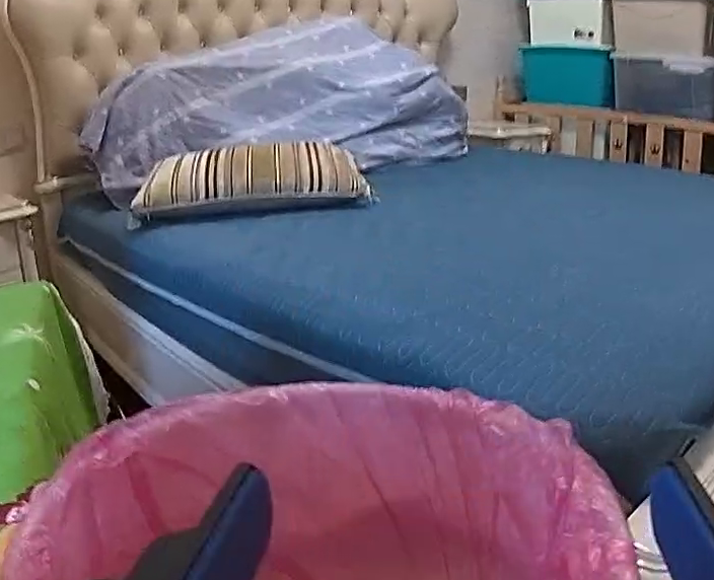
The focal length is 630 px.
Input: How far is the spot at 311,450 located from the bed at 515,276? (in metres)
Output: 0.670
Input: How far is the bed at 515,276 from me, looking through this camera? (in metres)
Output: 0.926
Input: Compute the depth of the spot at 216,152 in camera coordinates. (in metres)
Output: 1.460
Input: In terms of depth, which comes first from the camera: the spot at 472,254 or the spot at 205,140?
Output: spot at 472,254
